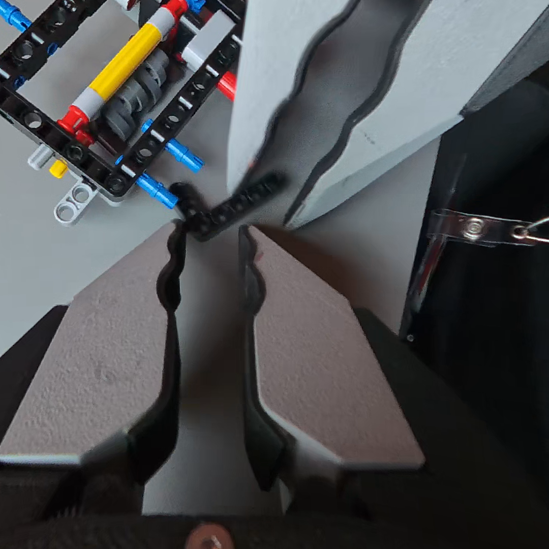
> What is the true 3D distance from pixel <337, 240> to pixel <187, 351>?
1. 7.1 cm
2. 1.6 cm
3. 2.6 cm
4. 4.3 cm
1. 7.1 cm
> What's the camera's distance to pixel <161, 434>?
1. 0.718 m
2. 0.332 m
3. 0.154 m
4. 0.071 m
4. 0.071 m
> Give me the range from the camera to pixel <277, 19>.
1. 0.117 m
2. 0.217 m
1. 0.117 m
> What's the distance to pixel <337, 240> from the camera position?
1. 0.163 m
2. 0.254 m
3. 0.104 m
1. 0.163 m
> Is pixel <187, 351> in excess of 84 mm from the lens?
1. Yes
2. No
1. Yes
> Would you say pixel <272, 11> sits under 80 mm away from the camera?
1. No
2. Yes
1. No
